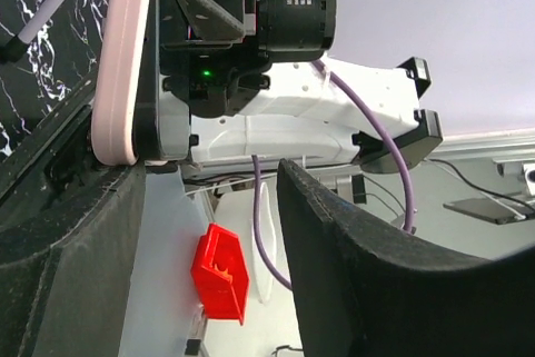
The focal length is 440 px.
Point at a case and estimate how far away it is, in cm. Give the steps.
Pixel: (128, 11)
Edge pixels: (109, 2), (148, 6)
Size in the image = sqrt((148 - 109)^2 + (6 - 2)^2) = 39 px
Real size: about 1.1 cm
Depth = focal length * real size / size in the image = 440 * 1.1 / 39 = 12.4 cm
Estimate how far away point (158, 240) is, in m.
0.738
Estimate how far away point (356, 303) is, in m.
0.069
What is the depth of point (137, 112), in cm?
12.5
